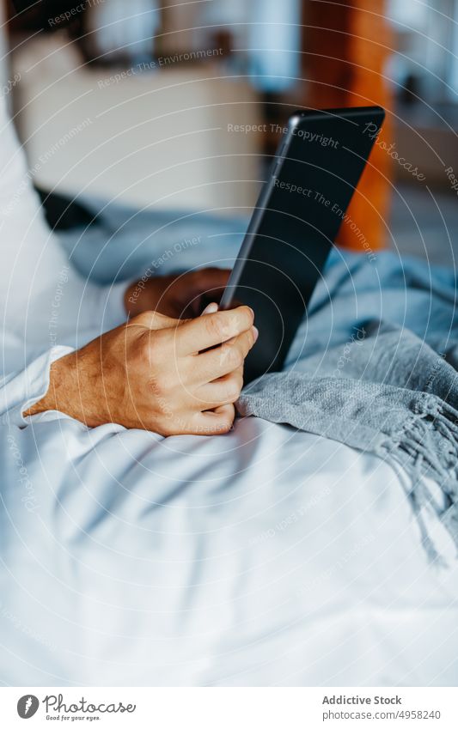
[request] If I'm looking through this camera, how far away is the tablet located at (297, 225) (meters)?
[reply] About 0.789 meters from the camera.
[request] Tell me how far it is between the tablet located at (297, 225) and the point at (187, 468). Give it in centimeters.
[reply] roughly 22.2 centimeters
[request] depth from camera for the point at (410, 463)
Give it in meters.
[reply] About 0.653 meters from the camera.
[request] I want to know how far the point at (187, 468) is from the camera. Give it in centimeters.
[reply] That's 67.0 centimeters.
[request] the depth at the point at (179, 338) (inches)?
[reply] I'd estimate 27.3 inches.
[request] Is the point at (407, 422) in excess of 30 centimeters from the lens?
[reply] Yes
